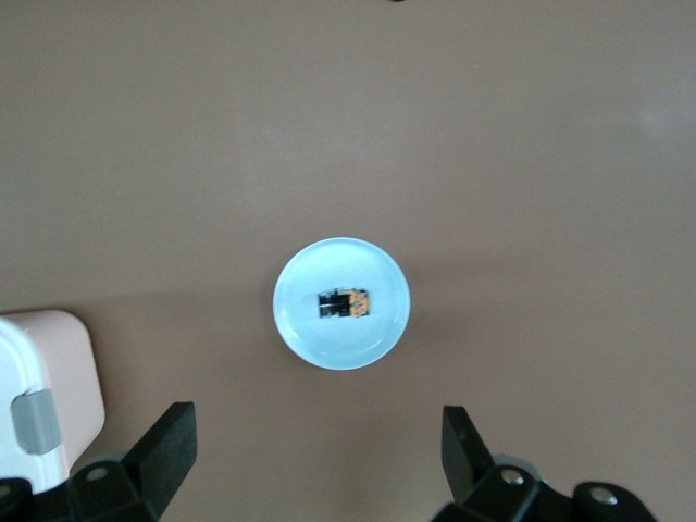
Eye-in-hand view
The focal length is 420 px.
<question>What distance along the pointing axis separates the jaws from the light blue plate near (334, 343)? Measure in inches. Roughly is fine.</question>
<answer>17in</answer>
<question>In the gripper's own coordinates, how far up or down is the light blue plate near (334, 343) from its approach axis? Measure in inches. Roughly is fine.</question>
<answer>down: 4in</answer>
